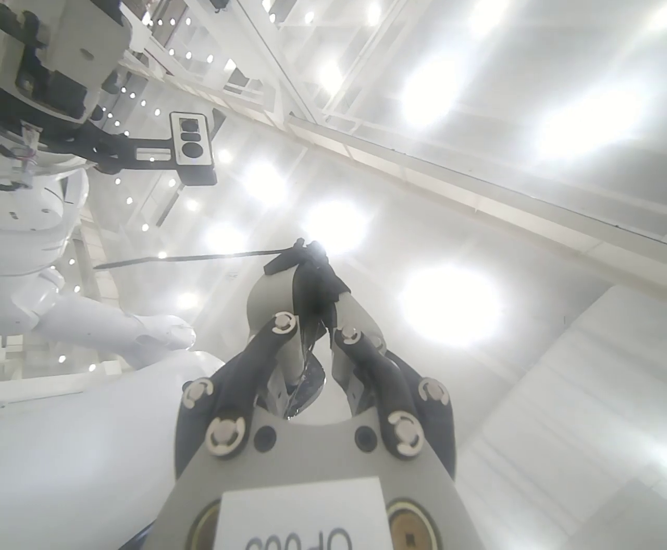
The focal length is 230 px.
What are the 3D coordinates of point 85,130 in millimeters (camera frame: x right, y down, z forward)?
(-194, -118, 192)

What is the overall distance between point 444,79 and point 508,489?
3738mm

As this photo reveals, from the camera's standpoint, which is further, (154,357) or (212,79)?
(212,79)

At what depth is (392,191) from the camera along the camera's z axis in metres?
2.872

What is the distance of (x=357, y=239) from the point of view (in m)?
2.957

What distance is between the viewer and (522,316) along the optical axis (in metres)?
1.951

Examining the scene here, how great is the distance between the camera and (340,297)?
0.123m

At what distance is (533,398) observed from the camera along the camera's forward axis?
5.209 ft

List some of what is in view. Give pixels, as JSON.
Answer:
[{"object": "tie", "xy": [197, 257]}]

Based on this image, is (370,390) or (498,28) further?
(498,28)

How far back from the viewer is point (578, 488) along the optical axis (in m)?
1.328

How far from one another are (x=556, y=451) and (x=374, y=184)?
2851 millimetres

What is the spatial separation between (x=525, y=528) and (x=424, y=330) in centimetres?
133.3

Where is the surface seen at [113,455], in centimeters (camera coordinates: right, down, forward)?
(-27.6, 24.3, 30.9)

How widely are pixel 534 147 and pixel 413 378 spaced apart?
293.7cm

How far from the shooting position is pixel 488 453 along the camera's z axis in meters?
1.612

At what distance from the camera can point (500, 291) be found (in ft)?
6.835

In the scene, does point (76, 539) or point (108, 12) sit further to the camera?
point (76, 539)
